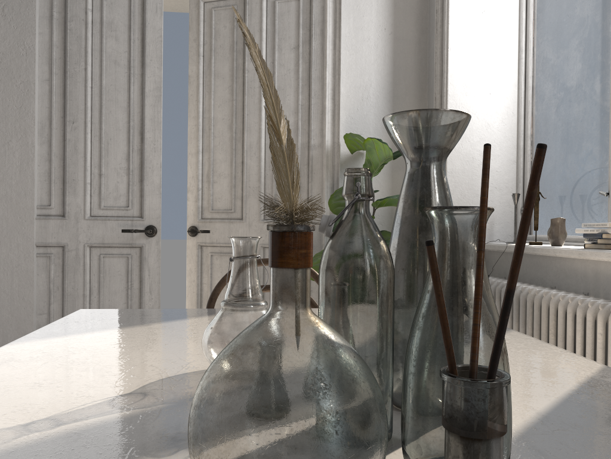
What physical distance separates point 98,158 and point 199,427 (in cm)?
340

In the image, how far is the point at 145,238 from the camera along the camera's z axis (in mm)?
3479

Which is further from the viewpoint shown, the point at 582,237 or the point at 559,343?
the point at 582,237

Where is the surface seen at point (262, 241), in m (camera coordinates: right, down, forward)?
(-0.30, 0.05, 3.72)

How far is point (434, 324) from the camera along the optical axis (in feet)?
1.53

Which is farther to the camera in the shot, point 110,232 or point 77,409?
point 110,232

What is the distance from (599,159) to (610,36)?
58 cm

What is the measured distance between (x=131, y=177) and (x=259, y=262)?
6.94 feet

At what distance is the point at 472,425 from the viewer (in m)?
0.25

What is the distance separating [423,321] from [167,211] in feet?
148

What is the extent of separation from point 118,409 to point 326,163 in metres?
2.99

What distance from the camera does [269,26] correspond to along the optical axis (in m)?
3.72

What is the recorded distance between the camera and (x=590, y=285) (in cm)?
231

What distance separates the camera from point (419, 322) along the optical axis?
1.58 feet

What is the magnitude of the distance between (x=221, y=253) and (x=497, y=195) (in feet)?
6.32

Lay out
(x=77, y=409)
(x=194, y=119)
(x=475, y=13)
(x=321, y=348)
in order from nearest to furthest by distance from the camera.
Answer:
(x=321, y=348) < (x=77, y=409) < (x=475, y=13) < (x=194, y=119)

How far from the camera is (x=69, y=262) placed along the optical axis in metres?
3.43

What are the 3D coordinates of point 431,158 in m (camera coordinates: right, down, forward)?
(0.16, -0.10, 0.68)

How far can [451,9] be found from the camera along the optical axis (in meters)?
3.28

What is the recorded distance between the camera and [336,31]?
11.7 feet

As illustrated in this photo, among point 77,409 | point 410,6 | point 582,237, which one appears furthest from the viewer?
point 410,6

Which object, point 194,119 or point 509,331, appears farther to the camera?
point 194,119

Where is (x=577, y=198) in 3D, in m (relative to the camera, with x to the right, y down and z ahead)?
(1.44, -0.19, 2.79)
